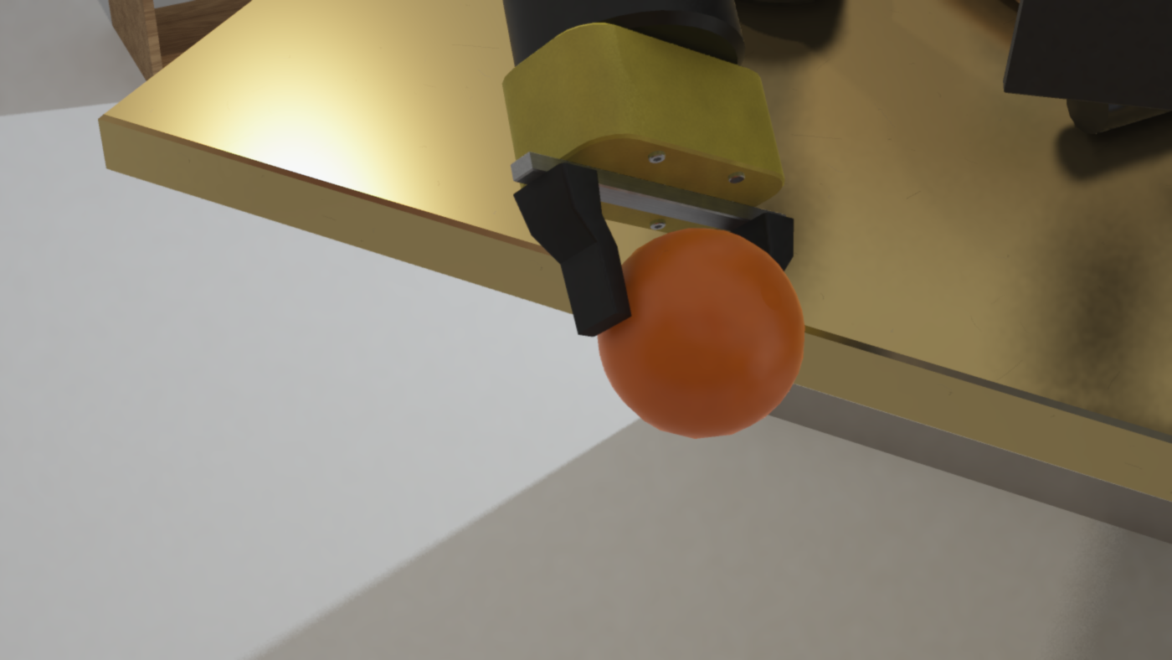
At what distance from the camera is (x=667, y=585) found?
170.8 cm

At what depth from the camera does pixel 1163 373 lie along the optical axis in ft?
2.10

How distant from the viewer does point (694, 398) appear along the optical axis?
1.547 ft

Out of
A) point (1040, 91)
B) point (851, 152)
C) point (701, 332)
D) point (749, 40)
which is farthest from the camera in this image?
point (749, 40)

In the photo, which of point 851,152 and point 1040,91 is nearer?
point 1040,91

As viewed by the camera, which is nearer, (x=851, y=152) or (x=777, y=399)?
(x=777, y=399)

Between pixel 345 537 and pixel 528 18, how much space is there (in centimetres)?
128.8

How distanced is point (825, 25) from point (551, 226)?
398 mm

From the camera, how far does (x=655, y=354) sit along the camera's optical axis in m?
0.47

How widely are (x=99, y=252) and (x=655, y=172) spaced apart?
5.623 feet

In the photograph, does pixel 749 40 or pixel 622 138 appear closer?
pixel 622 138

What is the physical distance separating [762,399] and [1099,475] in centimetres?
21.2

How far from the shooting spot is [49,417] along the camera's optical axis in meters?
1.87

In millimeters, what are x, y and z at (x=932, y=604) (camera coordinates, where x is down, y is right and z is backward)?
(271, 343, -1700)

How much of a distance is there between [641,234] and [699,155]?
0.20m

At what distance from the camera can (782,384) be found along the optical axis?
0.48m

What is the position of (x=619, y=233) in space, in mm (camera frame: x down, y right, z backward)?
(-39, 14, -696)

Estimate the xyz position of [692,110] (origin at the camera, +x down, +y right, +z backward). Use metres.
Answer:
(-0.064, 0.031, -0.503)

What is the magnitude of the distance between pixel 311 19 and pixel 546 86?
0.36 m

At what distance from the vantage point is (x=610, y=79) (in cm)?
48.5

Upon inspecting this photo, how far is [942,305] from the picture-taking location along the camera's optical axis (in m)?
0.67

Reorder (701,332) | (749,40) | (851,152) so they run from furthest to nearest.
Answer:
(749,40) → (851,152) → (701,332)

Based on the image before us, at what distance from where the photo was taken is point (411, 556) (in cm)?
172.7
